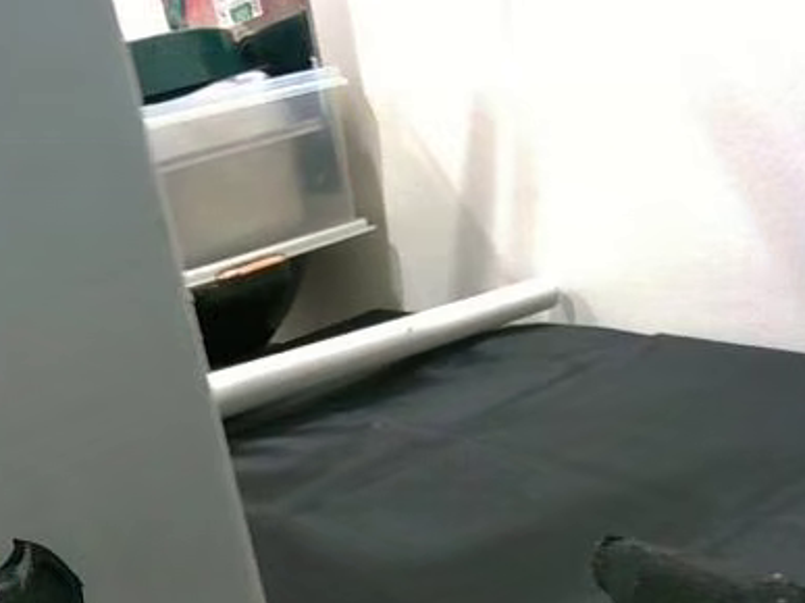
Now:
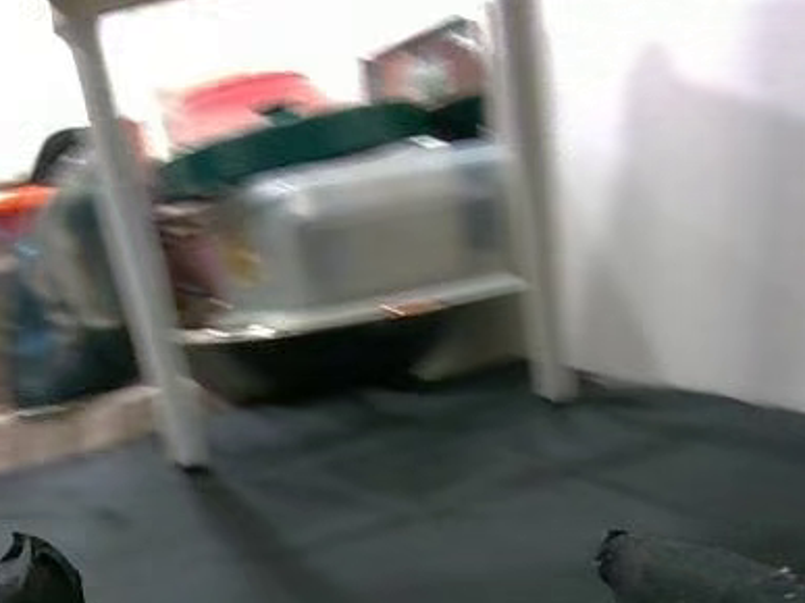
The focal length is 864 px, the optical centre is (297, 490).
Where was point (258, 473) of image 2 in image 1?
hidden
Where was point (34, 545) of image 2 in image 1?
on the gripper
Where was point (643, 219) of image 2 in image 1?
[495, 139]
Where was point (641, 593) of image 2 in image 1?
on the gripper
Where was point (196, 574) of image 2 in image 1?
out of view
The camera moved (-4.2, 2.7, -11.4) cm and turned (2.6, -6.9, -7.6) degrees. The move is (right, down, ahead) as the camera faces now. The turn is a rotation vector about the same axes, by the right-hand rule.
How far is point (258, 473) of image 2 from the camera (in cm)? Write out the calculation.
Same point in image 1: hidden, so can't triangulate
Depth by eye ~ 72.1 cm
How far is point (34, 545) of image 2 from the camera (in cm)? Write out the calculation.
Same point in image 1: it moves with the camera, so can't triangulate
Depth by eye ~ 9.9 cm
